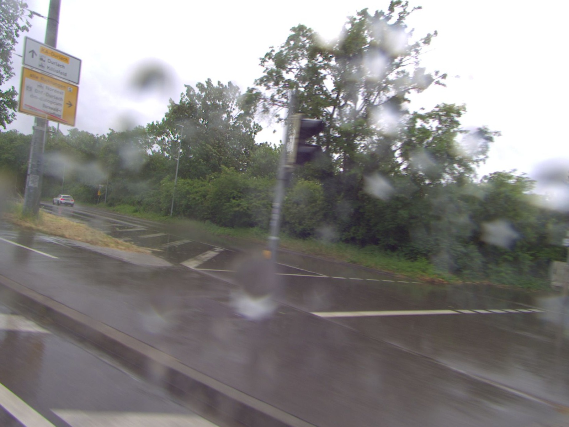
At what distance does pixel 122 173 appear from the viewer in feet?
161

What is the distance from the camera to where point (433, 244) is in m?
15.5

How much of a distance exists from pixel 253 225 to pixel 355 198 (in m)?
8.75

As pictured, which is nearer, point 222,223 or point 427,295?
point 427,295

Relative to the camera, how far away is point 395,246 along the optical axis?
1837 cm

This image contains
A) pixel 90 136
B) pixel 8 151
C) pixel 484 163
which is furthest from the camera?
pixel 484 163

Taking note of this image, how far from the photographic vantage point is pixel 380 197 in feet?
58.5

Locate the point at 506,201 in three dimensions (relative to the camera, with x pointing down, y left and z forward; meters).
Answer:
(-0.51, -9.62, 15.37)

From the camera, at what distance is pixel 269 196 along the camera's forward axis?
24.5 m

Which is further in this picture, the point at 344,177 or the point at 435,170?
the point at 344,177

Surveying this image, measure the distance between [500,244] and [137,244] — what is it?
1588cm

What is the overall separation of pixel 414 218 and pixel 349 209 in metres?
3.31

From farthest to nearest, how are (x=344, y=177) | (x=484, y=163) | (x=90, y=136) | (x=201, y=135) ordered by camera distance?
(x=201, y=135) > (x=344, y=177) > (x=484, y=163) > (x=90, y=136)

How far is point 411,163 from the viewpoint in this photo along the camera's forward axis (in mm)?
16573

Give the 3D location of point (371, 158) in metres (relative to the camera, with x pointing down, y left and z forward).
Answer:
(-2.61, -4.28, 17.35)

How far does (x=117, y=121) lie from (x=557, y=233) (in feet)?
65.9

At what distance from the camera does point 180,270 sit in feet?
28.6

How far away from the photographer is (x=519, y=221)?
17.2 metres

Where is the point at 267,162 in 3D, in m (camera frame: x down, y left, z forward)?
(-4.68, 1.64, 33.41)

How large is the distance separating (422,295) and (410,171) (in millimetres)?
5441

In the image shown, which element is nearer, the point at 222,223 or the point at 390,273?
the point at 390,273

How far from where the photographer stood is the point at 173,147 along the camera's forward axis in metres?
50.4

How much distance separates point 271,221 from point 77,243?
44.2ft
